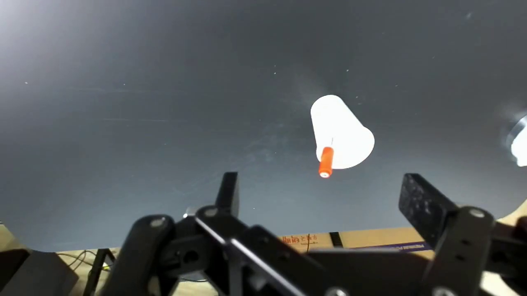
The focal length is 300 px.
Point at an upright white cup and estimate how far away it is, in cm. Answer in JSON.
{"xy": [341, 129], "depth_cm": 46.7}
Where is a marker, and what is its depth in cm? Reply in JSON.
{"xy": [326, 161], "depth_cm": 46.5}
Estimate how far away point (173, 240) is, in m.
0.107
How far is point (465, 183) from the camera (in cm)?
75.3
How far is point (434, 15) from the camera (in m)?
0.455
